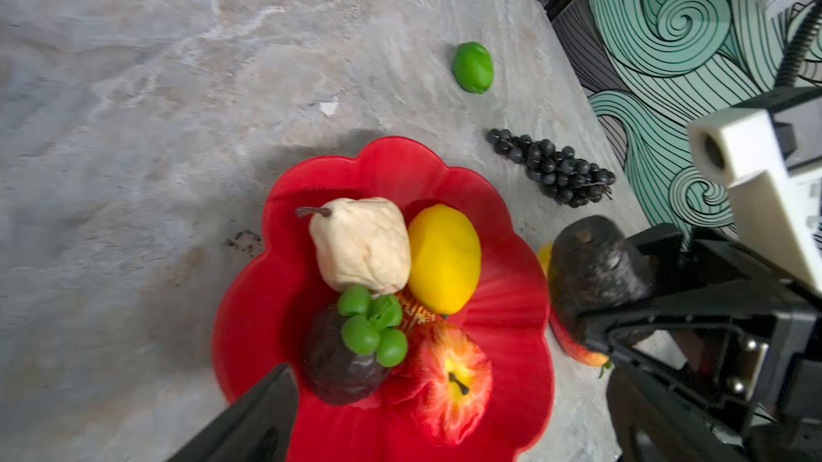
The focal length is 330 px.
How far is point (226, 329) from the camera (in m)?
0.165
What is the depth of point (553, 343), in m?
0.356
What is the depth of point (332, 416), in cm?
20.6
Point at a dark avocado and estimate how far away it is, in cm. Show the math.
Position in the image: (596, 272)
Endpoints: (550, 297), (634, 245)
Span in pixels = √((634 - 550)² + (297 - 245)²) = 99 px
Actual span ≈ 5.0 cm
Depth = focal length · actual span / span in pixels = 330 · 5.0 / 99 = 16.7 cm
